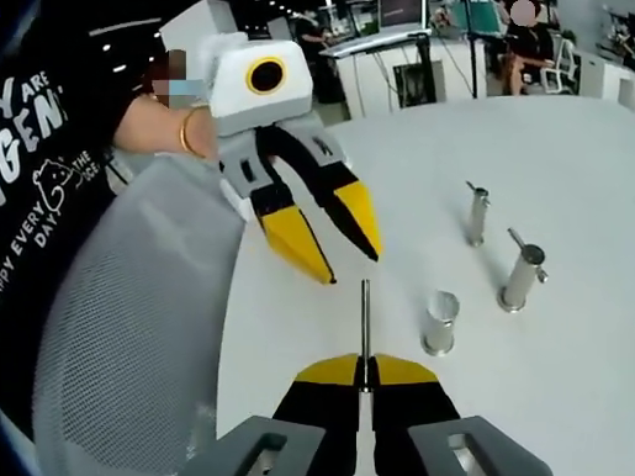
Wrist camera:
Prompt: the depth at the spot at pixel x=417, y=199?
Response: 29.5cm.

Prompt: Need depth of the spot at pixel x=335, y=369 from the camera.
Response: 9.1cm.

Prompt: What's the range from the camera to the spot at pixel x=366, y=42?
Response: 48.4cm.

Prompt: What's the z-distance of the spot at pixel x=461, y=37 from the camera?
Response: 127.2cm.

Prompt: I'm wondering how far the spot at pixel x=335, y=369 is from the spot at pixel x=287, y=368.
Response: 13.1cm.

